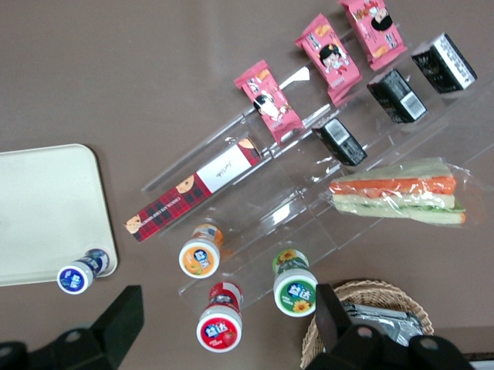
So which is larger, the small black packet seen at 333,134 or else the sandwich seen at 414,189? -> sandwich
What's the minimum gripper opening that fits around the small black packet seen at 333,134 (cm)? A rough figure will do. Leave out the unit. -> 4
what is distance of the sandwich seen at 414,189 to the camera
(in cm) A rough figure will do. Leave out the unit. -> 32
